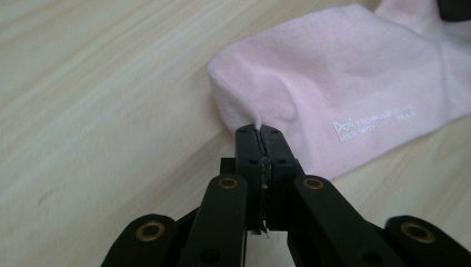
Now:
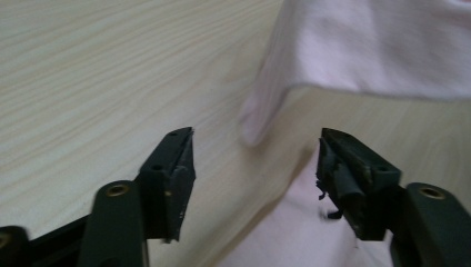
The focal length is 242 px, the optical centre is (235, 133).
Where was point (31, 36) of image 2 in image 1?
out of view
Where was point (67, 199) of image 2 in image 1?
[83, 40]
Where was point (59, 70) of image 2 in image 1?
out of view
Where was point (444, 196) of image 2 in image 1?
on the gripper
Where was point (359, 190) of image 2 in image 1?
on the gripper
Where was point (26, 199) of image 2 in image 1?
[37, 37]
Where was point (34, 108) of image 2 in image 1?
out of view
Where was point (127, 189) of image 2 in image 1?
on the gripper
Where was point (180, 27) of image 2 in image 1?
out of view
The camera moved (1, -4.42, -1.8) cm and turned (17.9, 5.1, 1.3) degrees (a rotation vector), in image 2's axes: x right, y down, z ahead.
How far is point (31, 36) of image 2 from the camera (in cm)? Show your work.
Match in image 1: out of view, so can't triangulate
Depth by eye ~ 19.2 cm
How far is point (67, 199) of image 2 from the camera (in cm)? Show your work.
Match in image 1: (83, 40)
Lens distortion: small
With the camera's turn undone = (83, 40) rotated by (-17.9, -5.1, -1.3) degrees = (61, 120)
Parallax in y = 120 - 199 = -79 px
Pixels from centre = 120 - 133 = -13 px
Depth = (focal length * move down - pixels from centre * move ahead) / parallax = (242 * (-4.42) - (-13) * (-1.8)) / (-79) = (-1069.64 - 23.4) / (-79) = -1093.04 / (-79) = 13.8 cm
